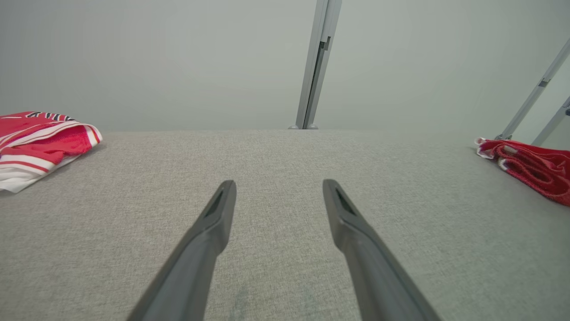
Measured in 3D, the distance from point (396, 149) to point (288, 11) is 42.5 centimetres.
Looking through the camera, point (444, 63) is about 71.9 centimetres away.
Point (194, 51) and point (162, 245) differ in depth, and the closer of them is point (162, 245).
